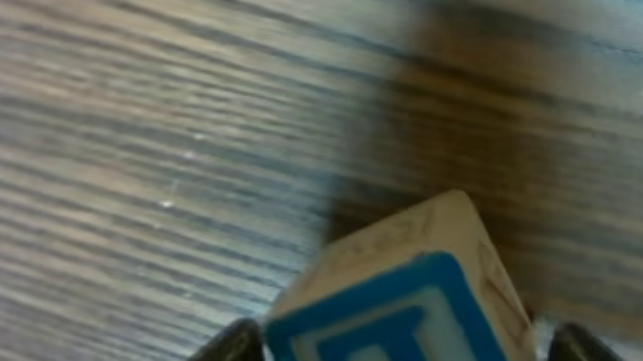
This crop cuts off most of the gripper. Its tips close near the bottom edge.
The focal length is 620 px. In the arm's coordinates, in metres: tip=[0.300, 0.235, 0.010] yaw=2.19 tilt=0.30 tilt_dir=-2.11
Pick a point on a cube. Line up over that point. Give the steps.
Cube: at (397, 331)
Spot straight below the gripper: (401, 354)
Offset right in the picture ≈ 0.001 m
Offset up in the picture ≈ 0.009 m
Picture right, in the arm's axes = (cos(yaw), sin(yaw)) = (cos(2.19), sin(2.19)) = (-0.580, 0.814)
Picture up, in the arm's axes = (-sin(yaw), cos(yaw)) = (-0.814, -0.580)
Move = offset right * picture right + offset up * picture up = 0.001 * (-0.580, 0.814) + 0.009 * (-0.814, -0.580) = (-0.008, -0.004) m
Target = tip + move = (0.300, 0.235) + (-0.008, -0.004) = (0.292, 0.231) m
Distance to move = sqrt((-0.008)^2 + (-0.004)^2) = 0.009 m
Lined up already (within 0.02 m)? 0.009 < 0.02, so yes
